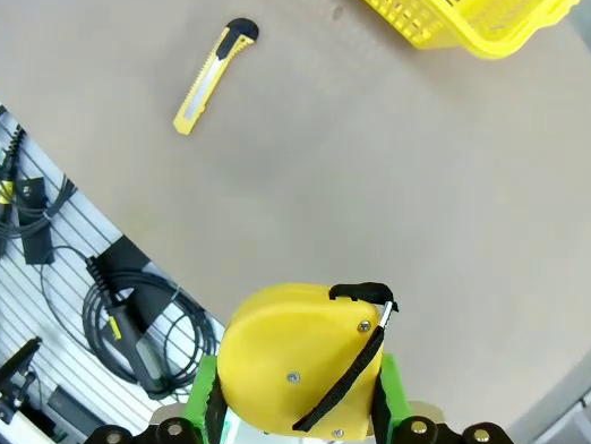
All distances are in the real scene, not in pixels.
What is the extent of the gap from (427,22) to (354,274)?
0.287 meters

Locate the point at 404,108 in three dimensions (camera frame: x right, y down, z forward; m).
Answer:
(0.121, -0.127, 0.435)

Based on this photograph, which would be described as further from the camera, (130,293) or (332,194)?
(130,293)

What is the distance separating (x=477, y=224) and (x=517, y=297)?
0.396 feet

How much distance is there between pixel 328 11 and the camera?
0.416m

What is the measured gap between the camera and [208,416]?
108 mm

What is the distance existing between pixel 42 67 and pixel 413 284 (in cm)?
53.9

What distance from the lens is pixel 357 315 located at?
0.117 metres

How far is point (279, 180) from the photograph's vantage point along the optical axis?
45.4 cm

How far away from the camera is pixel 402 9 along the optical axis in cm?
33.3

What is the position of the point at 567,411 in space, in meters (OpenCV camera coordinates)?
(1.365, 0.917, 1.572)

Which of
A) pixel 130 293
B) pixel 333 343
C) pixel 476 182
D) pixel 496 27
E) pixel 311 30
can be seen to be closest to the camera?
pixel 333 343

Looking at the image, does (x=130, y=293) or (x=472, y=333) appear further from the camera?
(x=130, y=293)

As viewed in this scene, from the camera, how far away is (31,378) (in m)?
0.602

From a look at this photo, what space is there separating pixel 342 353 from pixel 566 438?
232.8cm

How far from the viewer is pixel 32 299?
639mm

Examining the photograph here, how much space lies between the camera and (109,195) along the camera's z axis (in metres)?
0.460

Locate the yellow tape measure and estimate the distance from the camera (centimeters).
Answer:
[293, 359], 12.0 centimeters
